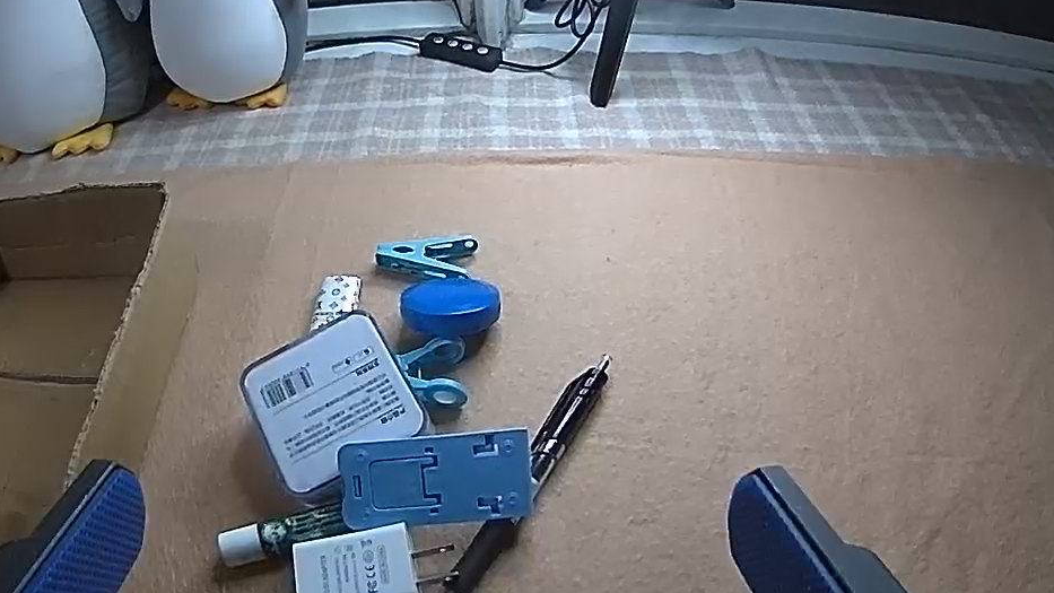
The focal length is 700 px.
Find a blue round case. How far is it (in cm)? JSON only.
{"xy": [449, 308], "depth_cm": 33.0}
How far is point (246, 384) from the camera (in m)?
0.30
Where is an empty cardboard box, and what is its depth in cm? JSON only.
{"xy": [144, 320], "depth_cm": 31.3}
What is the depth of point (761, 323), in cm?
33.7
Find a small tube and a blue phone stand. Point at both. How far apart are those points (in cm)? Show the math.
Small tube: pixel (273, 537), depth: about 26.8 cm
Blue phone stand: pixel (437, 478), depth: about 27.0 cm
Offset across the image: about 7.3 cm
Depth offset = 27.0 - 26.8 = 0.2 cm
Distance = sqrt(offset across the image^2 + depth offset^2) = sqrt(7.3^2 + 0.2^2) = 7.3 cm
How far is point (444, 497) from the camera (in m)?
0.27
